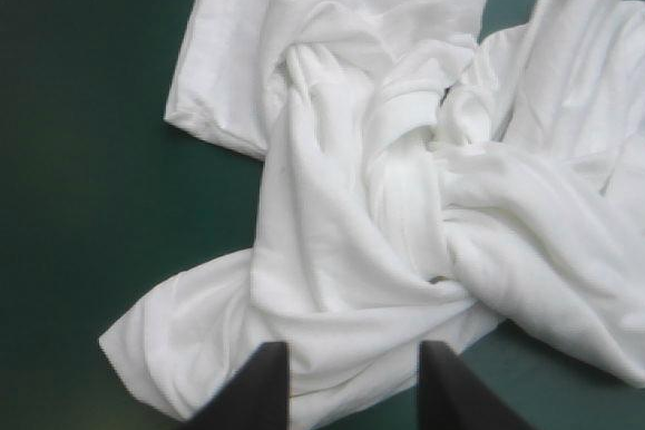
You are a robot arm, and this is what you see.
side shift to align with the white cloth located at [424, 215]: 31 millimetres right
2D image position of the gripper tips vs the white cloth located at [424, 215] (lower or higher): lower
